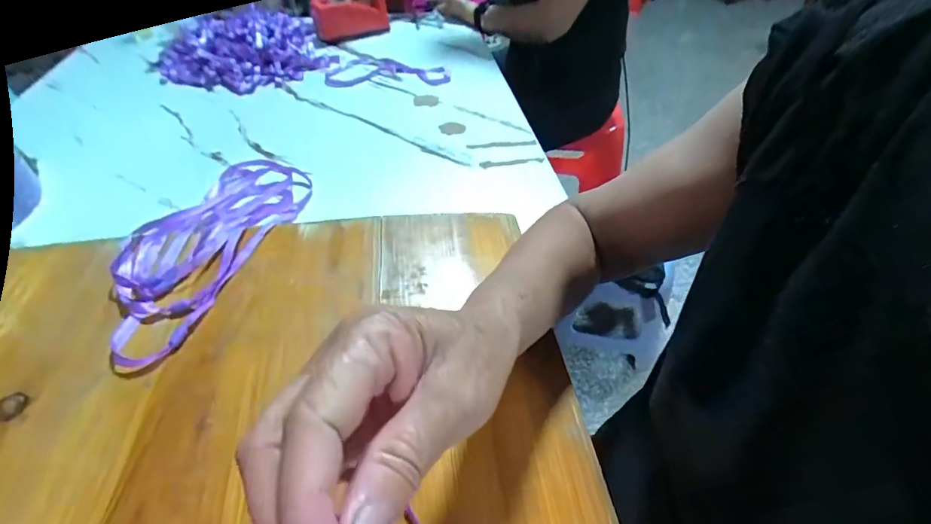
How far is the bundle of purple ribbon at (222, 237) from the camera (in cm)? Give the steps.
Opposite edges: (295, 167), (113, 369)
Actual span ~ 27.8 cm
Apparent span = sqrt((295 - 113)**2 + (369 - 167)**2) = 272 px
Focal length ~ 440 px
Depth = focal length * actual span / apparent span = 440 * 27.8 / 272 = 45.0 cm
